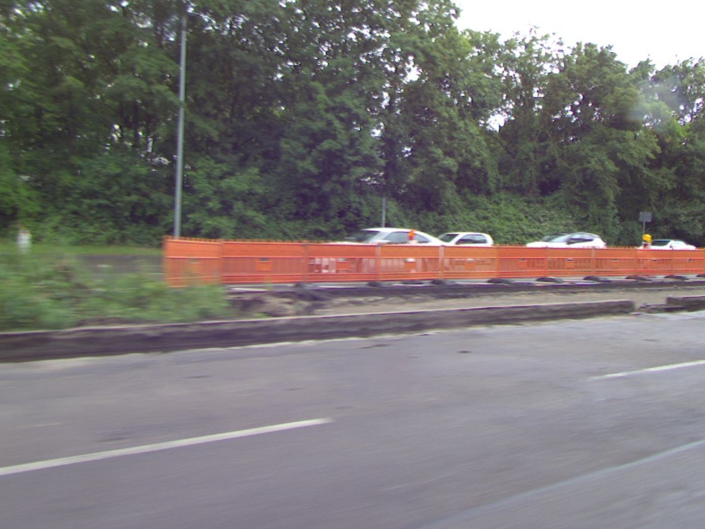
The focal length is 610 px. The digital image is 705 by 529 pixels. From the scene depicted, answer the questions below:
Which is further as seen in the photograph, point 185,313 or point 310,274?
point 310,274

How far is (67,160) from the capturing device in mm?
26893

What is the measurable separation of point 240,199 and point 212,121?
387 cm

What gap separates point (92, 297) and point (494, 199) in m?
33.0

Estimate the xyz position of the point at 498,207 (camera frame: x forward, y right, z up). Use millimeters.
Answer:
(37605, 9044, 3380)

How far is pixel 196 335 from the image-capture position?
27.9 ft

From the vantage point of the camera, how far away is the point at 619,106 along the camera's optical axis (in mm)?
39171

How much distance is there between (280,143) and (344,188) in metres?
3.96

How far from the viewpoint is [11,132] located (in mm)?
29388

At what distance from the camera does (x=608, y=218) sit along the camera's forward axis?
1683 inches

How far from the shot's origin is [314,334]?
945 centimetres

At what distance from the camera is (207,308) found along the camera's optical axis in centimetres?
907

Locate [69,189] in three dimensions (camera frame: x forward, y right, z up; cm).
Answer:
(2568, -1210, 308)

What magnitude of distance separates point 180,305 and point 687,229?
42.7 m

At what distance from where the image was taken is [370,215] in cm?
3075

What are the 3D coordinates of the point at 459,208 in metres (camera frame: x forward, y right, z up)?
(34.65, 6.08, 3.08)

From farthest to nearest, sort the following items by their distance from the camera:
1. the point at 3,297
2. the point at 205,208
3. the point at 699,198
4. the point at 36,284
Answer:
the point at 699,198, the point at 205,208, the point at 36,284, the point at 3,297

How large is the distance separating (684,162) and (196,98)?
33354mm

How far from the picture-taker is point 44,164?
26366 mm

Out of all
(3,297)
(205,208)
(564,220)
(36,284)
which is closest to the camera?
(3,297)

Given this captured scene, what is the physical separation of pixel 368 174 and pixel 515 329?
27.2 meters

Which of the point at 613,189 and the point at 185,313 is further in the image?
the point at 613,189

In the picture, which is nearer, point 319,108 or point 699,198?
point 319,108
